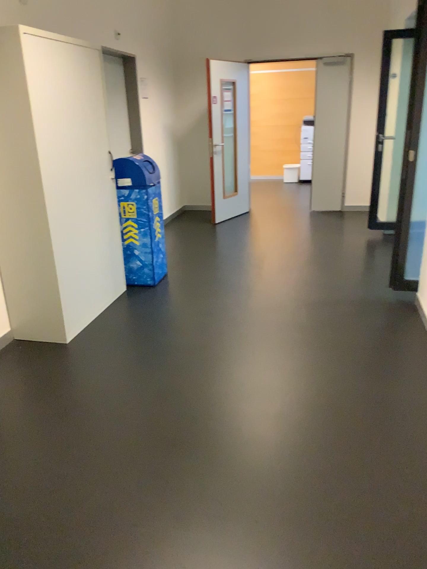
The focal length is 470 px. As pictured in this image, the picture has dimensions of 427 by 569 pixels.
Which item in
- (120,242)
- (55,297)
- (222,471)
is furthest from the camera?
(120,242)

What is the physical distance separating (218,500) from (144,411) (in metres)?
0.70

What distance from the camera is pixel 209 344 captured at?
3.05 meters

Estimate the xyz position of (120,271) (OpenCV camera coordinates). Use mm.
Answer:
(-772, -59, 3928)

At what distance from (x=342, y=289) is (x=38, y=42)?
2.75m

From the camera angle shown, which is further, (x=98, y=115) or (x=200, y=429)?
(x=98, y=115)

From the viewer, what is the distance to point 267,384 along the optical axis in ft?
8.46

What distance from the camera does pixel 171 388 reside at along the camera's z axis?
2.57 meters

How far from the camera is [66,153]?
9.77 feet

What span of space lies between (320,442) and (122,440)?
91 cm

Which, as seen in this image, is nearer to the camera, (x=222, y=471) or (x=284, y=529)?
(x=284, y=529)

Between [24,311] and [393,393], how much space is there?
234 cm

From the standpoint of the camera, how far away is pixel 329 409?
7.73 feet

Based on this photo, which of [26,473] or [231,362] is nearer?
[26,473]

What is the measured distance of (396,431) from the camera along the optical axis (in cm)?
218

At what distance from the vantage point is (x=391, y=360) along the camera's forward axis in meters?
2.77

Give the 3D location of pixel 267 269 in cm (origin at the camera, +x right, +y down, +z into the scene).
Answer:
(51, -9, 439)

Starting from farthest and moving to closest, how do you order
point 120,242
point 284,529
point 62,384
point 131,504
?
point 120,242 > point 62,384 > point 131,504 > point 284,529

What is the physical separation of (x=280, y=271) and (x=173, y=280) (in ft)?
3.21

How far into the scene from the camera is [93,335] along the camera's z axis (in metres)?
3.23

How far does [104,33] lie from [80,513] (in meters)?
4.13

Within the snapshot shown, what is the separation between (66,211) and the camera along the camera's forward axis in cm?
303

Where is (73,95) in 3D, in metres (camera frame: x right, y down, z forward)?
(-0.89, -1.17, 3.01)
